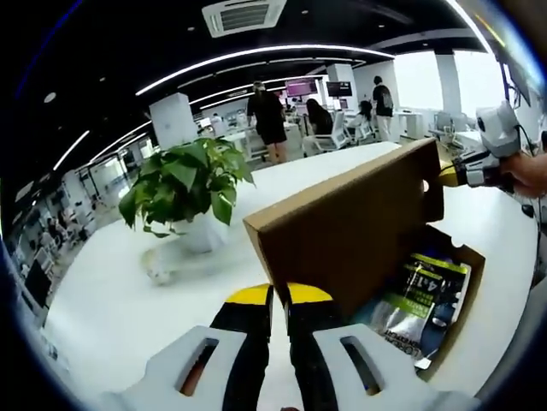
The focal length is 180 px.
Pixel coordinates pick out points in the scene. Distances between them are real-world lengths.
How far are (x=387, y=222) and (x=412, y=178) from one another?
0.255 ft

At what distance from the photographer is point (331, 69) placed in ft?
16.571

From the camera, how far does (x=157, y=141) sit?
423.0 cm

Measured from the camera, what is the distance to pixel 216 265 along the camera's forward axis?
418 millimetres

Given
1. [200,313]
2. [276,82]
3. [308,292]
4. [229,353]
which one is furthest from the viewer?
[276,82]

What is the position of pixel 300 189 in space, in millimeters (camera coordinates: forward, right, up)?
(680, 76, 56)

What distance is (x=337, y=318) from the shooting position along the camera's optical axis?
0.222ft

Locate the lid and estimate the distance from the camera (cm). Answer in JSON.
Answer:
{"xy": [359, 214], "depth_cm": 15.7}

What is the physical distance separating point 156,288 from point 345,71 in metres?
7.265

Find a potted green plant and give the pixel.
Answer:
(184, 184)

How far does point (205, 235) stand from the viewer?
0.440 meters

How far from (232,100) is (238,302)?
20.900ft

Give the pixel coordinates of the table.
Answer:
(112, 290)

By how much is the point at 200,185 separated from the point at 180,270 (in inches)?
9.82

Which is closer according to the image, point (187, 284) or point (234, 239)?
point (187, 284)

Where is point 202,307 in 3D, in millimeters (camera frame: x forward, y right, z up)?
(310, -164, -217)

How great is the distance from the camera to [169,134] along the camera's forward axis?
13.907ft

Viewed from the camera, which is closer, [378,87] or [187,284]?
[187,284]

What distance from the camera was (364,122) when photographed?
2895 mm

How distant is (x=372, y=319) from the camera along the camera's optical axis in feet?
0.628
